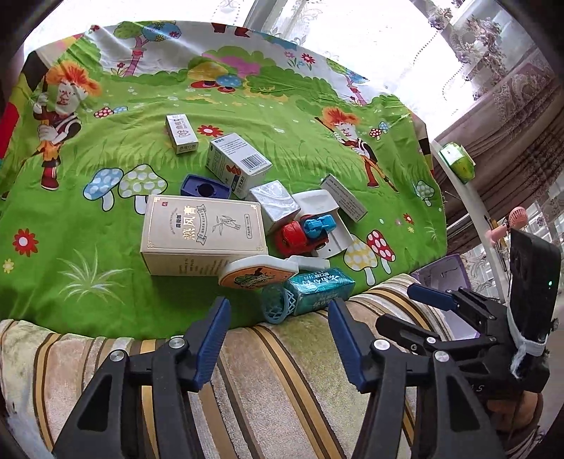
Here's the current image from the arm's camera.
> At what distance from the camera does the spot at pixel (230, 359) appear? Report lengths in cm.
12.3 cm, roughly.
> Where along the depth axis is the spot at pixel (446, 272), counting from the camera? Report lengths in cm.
The spot at pixel (446, 272) sits about 48.1 cm away.
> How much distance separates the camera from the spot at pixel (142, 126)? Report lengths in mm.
Close to 236 mm.
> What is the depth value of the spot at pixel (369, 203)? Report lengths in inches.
About 13.8 in from the camera.
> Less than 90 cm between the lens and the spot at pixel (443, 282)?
yes
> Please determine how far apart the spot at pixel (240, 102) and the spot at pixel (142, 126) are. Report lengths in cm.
My estimate is 20.2 cm.
